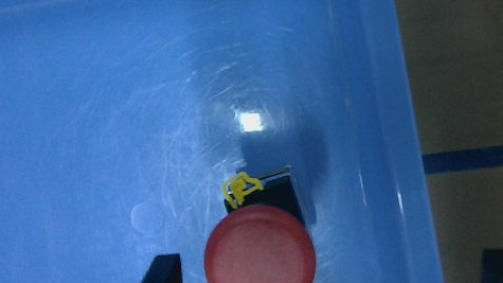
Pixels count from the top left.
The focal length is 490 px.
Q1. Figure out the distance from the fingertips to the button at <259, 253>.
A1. 0.023 meters

